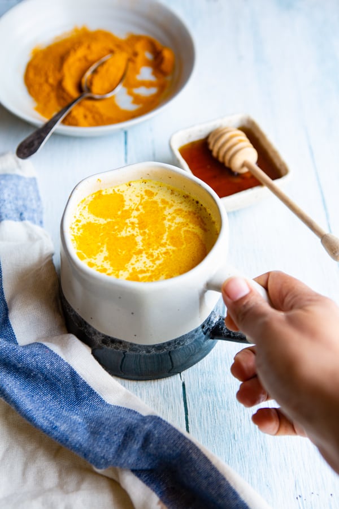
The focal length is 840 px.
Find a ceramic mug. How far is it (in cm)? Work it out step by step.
Location: (153, 306)
Edges: (143, 163), (148, 379)
Span in the image = √((148 - 143)² + (379 - 163)²) = 216 px
Real span ≈ 11.2 cm
Distance from the camera = focal length × real span / span in the image = 840 × 11.2 / 216 = 43.6 cm
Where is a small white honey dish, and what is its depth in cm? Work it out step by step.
Location: (221, 174)
Edges: (172, 137), (283, 184)
Span in the image = √((283 - 172)² + (184 - 137)²) = 121 px
Real span ≈ 8.2 cm
Distance from the camera = focal length × real span / span in the image = 840 × 8.2 / 121 = 56.9 cm
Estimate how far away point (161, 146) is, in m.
0.592
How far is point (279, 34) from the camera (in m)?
0.679
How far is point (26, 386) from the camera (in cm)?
43.6
